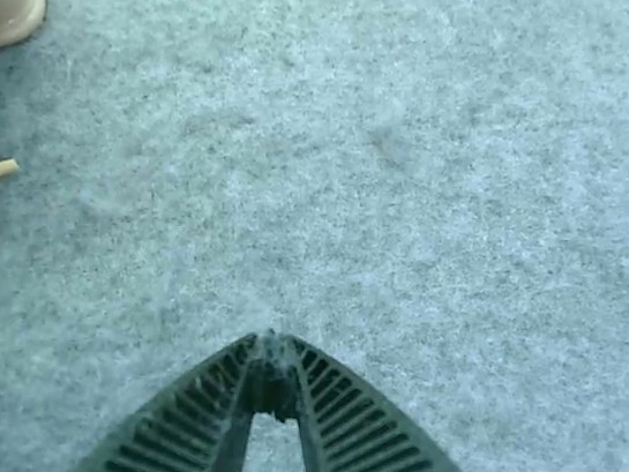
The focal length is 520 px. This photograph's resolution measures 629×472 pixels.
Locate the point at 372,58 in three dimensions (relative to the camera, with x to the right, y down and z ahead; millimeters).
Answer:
(24, -74, 218)

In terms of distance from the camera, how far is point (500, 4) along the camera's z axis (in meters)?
0.238

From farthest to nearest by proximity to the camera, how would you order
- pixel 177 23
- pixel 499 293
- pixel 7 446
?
pixel 177 23
pixel 499 293
pixel 7 446

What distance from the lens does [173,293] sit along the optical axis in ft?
0.551

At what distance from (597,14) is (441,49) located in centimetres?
8.1

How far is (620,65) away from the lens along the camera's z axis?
23.0cm

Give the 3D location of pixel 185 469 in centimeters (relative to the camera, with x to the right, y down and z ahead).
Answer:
(-2.1, 3.8, 8.5)

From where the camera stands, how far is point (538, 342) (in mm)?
174

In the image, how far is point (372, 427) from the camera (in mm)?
97

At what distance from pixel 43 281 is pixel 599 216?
0.643 feet

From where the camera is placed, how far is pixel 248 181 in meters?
0.188

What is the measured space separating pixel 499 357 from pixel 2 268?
0.162 meters

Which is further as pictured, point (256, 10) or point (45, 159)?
point (256, 10)

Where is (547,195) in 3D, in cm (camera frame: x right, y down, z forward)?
(8.8, -1.5, 19.8)

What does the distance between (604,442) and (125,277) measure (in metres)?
0.160

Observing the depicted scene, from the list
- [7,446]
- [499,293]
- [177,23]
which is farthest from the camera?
[177,23]

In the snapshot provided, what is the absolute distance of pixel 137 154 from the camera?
187mm

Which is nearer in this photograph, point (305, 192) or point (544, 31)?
point (305, 192)

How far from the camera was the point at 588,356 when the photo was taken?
0.570 ft

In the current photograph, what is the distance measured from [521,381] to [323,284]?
0.232ft

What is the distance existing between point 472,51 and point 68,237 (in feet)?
0.579

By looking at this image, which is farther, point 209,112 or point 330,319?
point 209,112

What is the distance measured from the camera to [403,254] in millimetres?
182
